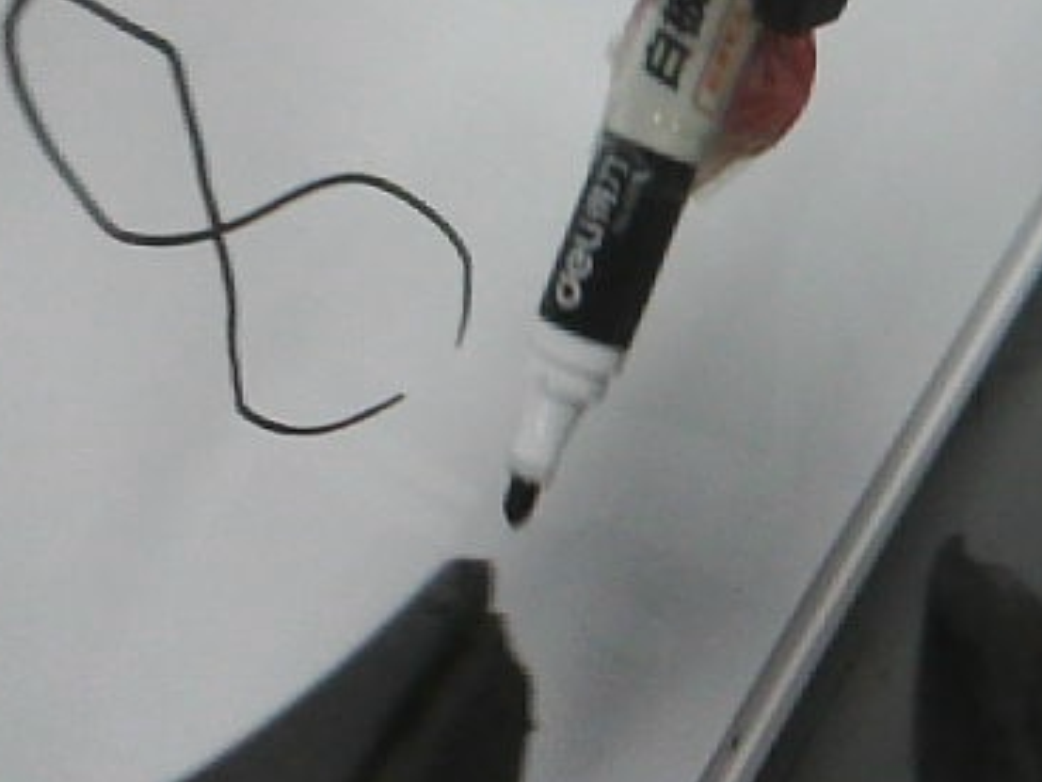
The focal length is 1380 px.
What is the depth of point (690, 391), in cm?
42.0
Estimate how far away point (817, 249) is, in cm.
44.8
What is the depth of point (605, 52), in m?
0.400
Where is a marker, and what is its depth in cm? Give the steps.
Position in the image: (690, 35)
Endpoints: (585, 183), (677, 221)
Size in pixels = √((677 − 585)² + (221 − 183)²) = 100 px
Actual size ≈ 1.4 cm
Depth = focal length × actual size ÷ size in pixels = 1380 × 1.4 ÷ 100 = 19.3 cm
